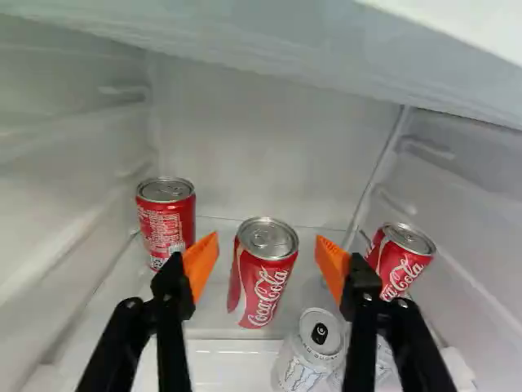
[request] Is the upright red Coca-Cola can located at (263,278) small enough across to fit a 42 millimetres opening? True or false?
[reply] false
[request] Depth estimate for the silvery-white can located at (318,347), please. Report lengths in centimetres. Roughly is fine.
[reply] 21 centimetres
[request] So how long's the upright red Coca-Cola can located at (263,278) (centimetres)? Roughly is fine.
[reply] 11 centimetres
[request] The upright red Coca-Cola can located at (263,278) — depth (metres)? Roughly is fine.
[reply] 0.16 metres
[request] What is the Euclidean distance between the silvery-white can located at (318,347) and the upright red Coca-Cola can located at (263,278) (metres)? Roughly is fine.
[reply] 0.12 metres
